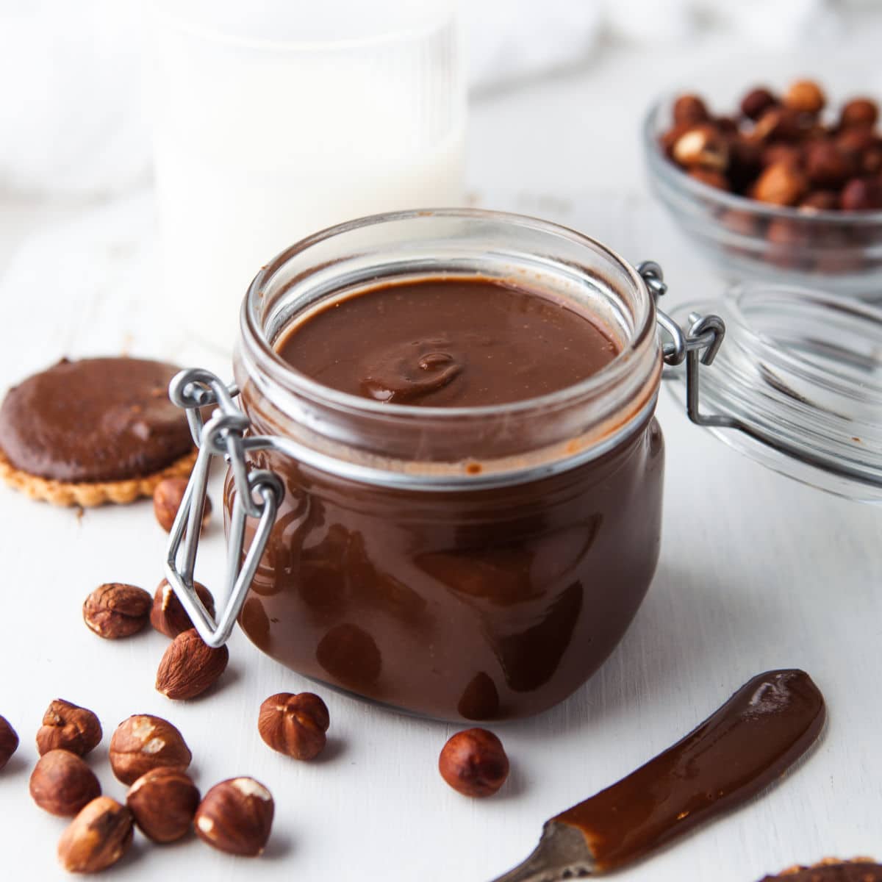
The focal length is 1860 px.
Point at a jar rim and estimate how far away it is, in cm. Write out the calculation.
Pixel: (441, 413)
Edge pixels: (239, 325), (653, 317)
Size in the image = √((653 - 239)² + (325 - 317)²) = 414 px
Real size ≈ 8.6 cm
Depth = focal length · real size / size in the image = 1860 · 8.6 / 414 = 38.6 cm
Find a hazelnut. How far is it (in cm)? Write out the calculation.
Pixel: (146, 747)
Edge pixels: (110, 753), (185, 742)
Size in the image = √((185 - 110)² + (753 - 742)²) = 76 px
Real size ≈ 1.6 cm
Depth = focal length · real size / size in the image = 1860 · 1.6 / 76 = 39.2 cm
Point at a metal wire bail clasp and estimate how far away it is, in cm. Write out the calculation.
Pixel: (244, 503)
Edge pixels: (217, 378), (217, 645)
Size in the image = 645 - 378 = 267 px
Real size ≈ 5.6 cm
Depth = focal length · real size / size in the image = 1860 · 5.6 / 267 = 39.0 cm
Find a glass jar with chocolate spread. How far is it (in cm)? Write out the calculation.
Pixel: (442, 461)
Edge pixels: (416, 708), (469, 214)
Size in the image = √((469 - 416)² + (708 - 214)²) = 497 px
Real size ≈ 10.5 cm
Depth = focal length · real size / size in the image = 1860 · 10.5 / 497 = 39.3 cm
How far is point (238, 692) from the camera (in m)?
0.422
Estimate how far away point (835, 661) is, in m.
0.431
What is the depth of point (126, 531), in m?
0.479
